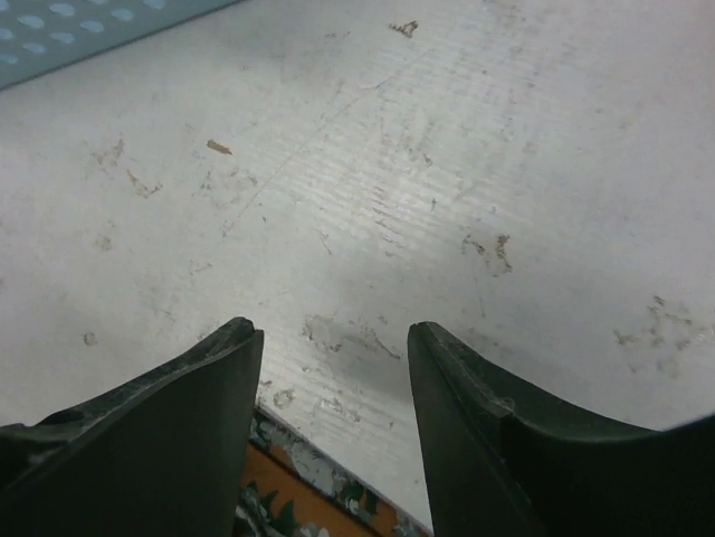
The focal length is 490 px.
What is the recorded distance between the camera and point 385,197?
19.8cm

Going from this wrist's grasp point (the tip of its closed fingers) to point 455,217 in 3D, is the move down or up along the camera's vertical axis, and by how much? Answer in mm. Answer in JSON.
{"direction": "up", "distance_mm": 38}

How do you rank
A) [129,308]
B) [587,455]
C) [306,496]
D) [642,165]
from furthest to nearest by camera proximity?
[129,308]
[306,496]
[642,165]
[587,455]

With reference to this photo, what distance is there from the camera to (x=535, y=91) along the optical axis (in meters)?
0.186

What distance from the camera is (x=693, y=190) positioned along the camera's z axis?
6.96 inches

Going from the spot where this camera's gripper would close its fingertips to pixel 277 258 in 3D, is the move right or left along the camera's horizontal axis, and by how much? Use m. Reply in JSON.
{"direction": "left", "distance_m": 0.026}

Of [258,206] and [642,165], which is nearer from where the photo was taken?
[642,165]

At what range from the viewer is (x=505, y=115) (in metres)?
0.188

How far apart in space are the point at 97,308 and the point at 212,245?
0.219 ft

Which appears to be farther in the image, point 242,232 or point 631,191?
point 242,232

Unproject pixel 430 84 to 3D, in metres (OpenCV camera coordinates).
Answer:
(0.029, -0.073, 0.193)

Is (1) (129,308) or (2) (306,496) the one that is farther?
(1) (129,308)

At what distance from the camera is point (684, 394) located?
0.179m

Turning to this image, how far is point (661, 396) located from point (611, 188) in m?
0.079

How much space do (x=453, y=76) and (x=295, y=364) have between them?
5.26 inches

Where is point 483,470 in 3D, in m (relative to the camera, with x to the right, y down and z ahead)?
(0.019, 0.030, 0.072)

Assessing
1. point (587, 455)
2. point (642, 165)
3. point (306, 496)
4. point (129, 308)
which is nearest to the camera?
point (587, 455)

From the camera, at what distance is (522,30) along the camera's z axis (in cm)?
18.6

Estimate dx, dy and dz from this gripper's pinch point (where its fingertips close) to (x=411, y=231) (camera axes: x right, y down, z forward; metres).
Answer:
(0.030, -0.033, 0.047)

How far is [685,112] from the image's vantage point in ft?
0.579

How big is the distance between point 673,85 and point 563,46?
1.61 inches

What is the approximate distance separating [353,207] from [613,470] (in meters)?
0.164

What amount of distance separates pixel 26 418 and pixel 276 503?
0.137 metres

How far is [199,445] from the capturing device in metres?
0.086

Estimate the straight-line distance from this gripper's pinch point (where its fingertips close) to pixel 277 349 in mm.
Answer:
67

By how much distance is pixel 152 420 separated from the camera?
0.233ft

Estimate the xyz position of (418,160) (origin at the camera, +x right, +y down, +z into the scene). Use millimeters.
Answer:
(24, -43, 195)
